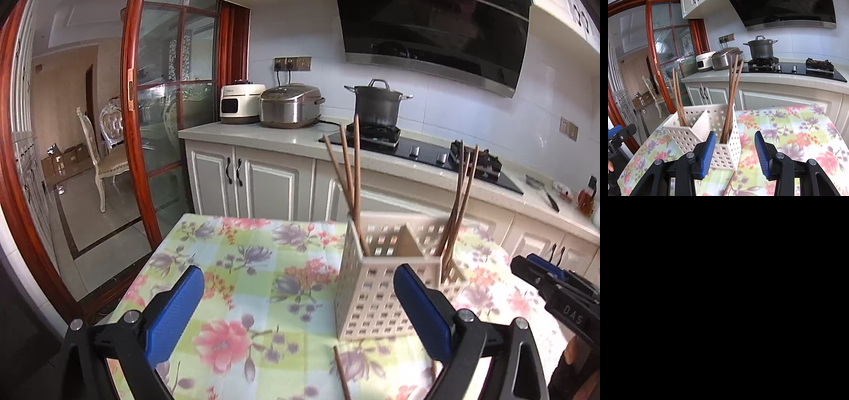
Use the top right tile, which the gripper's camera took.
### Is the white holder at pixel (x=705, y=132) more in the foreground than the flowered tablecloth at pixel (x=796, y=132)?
Yes.

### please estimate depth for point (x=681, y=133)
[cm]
About 20.6 centimetres.

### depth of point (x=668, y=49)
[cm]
I'd say 122.9 centimetres.

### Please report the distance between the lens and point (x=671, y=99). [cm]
Close to 134.9 centimetres.

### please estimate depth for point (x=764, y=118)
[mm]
404 millimetres, roughly.

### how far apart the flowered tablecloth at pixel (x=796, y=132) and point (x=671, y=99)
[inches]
That's roughly 57.0 inches.

